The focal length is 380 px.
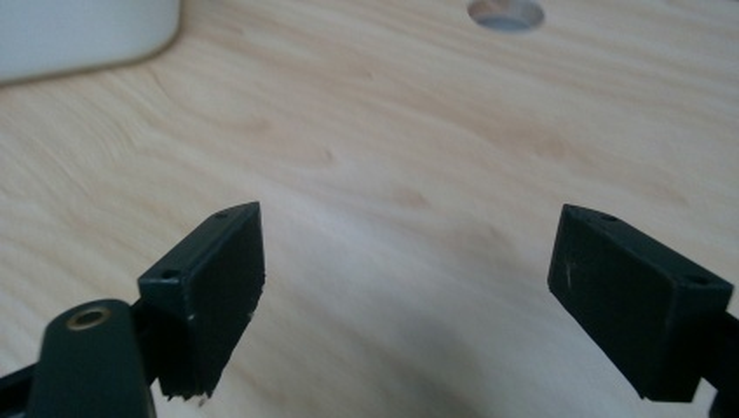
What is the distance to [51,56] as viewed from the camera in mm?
216

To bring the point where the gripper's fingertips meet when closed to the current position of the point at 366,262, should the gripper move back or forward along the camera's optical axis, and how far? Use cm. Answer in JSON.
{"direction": "forward", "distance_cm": 3.8}

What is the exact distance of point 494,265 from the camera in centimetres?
14.8

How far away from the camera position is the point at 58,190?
17.7 cm

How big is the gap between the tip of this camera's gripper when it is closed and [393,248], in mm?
42

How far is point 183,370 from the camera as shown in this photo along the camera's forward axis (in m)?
0.07

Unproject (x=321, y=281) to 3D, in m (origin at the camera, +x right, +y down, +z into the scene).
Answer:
(-0.018, 0.028, 0.147)

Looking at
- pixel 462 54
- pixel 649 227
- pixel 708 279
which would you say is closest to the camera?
pixel 708 279

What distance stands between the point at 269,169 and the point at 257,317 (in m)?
0.07

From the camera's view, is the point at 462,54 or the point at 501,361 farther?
the point at 462,54

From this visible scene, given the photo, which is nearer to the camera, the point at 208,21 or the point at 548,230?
the point at 548,230

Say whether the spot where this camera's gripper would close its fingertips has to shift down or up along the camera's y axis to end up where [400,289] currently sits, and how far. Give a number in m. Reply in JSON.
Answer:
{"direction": "down", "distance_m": 0.022}

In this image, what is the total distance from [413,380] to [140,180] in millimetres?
152

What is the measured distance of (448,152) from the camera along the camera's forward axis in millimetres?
180

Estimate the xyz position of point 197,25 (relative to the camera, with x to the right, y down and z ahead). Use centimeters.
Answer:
(-11.3, -12.3, 25.0)

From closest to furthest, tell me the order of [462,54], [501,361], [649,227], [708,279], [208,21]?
[708,279] < [501,361] < [649,227] < [462,54] < [208,21]

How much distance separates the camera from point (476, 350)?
131mm

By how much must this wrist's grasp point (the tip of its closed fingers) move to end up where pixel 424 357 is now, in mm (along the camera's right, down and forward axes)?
(10, 43, 18)

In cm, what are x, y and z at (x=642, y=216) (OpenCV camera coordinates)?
(11.5, 0.3, 15.8)

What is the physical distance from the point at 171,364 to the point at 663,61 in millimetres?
275

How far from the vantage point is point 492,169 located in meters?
0.17

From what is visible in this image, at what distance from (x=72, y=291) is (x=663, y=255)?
0.19 m

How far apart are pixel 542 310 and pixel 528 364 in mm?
21

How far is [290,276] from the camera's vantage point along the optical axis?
148mm

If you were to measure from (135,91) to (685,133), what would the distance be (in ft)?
0.96

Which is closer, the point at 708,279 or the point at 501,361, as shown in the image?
the point at 708,279

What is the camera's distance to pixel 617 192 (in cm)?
16.5
